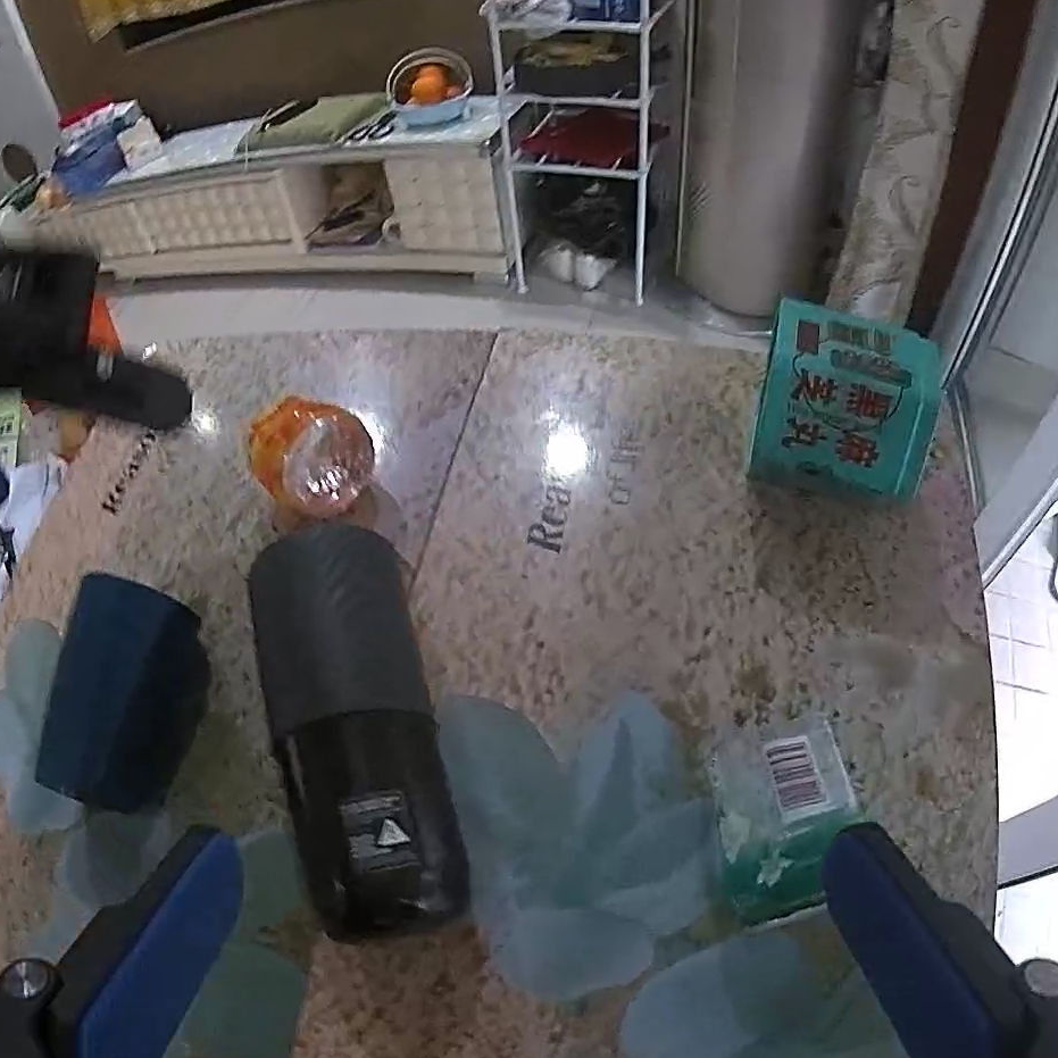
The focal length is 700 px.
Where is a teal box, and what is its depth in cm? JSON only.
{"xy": [849, 399], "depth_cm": 30.5}
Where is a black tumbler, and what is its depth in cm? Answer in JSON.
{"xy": [350, 717], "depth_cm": 26.7}
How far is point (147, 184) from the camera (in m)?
1.493
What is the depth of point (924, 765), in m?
0.310
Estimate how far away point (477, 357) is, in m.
0.458
